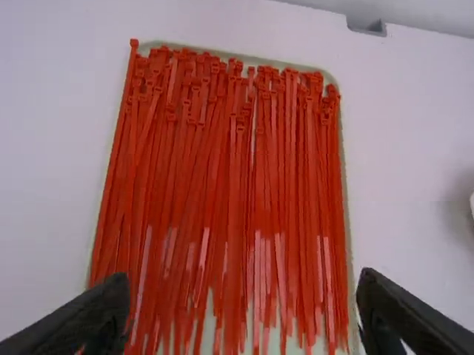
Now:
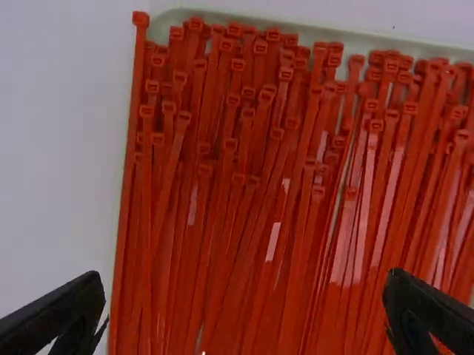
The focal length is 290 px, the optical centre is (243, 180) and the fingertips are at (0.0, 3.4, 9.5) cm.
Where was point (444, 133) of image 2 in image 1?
[301, 99]
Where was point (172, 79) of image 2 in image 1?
[152, 72]
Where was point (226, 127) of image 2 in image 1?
[183, 95]
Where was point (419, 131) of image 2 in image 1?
[288, 99]
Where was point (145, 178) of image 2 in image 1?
[133, 118]
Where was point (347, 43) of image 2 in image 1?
[245, 62]
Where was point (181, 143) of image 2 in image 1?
[156, 103]
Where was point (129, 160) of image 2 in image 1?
[122, 110]
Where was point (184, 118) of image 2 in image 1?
[158, 90]
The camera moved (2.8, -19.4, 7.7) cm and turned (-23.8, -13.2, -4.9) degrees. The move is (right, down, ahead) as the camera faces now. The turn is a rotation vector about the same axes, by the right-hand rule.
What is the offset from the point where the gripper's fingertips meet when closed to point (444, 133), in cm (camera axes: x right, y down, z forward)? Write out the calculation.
In image 1: (301, 99)
Lens distortion: small
Corrected for the turn = (301, 99) rotated by (23.8, 13.2, 4.9) degrees = (418, -64)
Shift in y = -64 - 133 = -197 px
Pixels from centre = -64 - 180 = -244 px
Depth = (focal length · move down - pixels from centre · move ahead) / shift = (290 · (-19.4) - (-244) · 7.7) / (-197) = (-5626 - (-1878.8)) / (-197) = -3747.2 / (-197) = 19.0 cm
Right of the camera ≈ 13.4 cm
Down from the camera ≈ -3.1 cm
Offset = (right, down, depth) - fingertips = (13.4, -3.1, 19.0) - (0.0, 3.4, 9.5) = (13.4, -6.5, 9.5) cm
Between the fingers? no
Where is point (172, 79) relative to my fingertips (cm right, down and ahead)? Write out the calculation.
In image 1: (152, 72)
Lens distortion: small
Corrected for the turn = (152, 72) rotated by (23.8, 13.2, 4.9) degrees = (224, -99)
Shift in y = -99 - 79 = -178 px
Pixels from centre = -99 - 180 = -279 px
Depth = (focal length · move down - pixels from centre · move ahead) / shift = (290 · (-19.4) - (-279) · 7.7) / (-178) = (-5626 - (-2148.3)) / (-178) = -3477.7 / (-178) = 19.5 cm
Right of the camera = (x - centre x) · depth / focal length = (172 - 243) · 19.5 / 290 = -4.8 cm
Down from the camera = (y - centre y) · depth / focal length = (79 - 180) · 19.5 / 290 = -6.8 cm
Offset = (right, down, depth) - fingertips = (-4.8, -6.8, 19.5) - (0.0, 3.4, 9.5) = (-4.8, -10.2, 10.0) cm
Between the fingers? no
